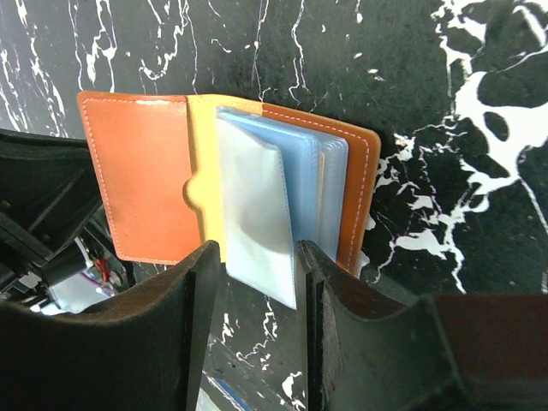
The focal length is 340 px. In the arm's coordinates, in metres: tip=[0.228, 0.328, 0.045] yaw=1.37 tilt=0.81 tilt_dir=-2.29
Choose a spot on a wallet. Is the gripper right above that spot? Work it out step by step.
Wallet: pixel (152, 143)
Going straight down, the gripper lands at: (271, 237)
Gap right in the image ≈ -0.069 m
Gap up in the image ≈ 0.032 m
Image right, in the arm's axes = (cos(yaw), sin(yaw)) = (cos(1.37), sin(1.37)) = (0.199, 0.980)
Image up, in the arm's axes = (-sin(yaw), cos(yaw)) = (-0.980, 0.199)
Move = gap right × image right + gap up × image up = -0.069 × (0.199, 0.980) + 0.032 × (-0.980, 0.199) = (-0.045, -0.061) m
Goal = tip + move = (0.228, 0.328) + (-0.045, -0.061) = (0.183, 0.267) m
Distance to move = √((-0.045)² + (-0.061)²) = 0.076 m
Lined up (within 0.02 m)? 0.076 ≥ 0.02, so no
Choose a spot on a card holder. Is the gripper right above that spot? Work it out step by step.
Card holder: pixel (255, 207)
Going straight down, the gripper lands at: (271, 237)
Gap right in the image ≈ -0.009 m
Gap up in the image ≈ 0.013 m
Image right, in the arm's axes = (cos(yaw), sin(yaw)) = (cos(1.37), sin(1.37)) = (0.199, 0.980)
Image up, in the arm's axes = (-sin(yaw), cos(yaw)) = (-0.980, 0.199)
Move = gap right × image right + gap up × image up = -0.009 × (0.199, 0.980) + 0.013 × (-0.980, 0.199) = (-0.015, -0.006) m
Goal = tip + move = (0.228, 0.328) + (-0.015, -0.006) = (0.213, 0.322) m
Distance to move = √((-0.015)² + (-0.006)²) = 0.016 m
Lined up (within 0.02 m)? 0.016 < 0.02, so yes
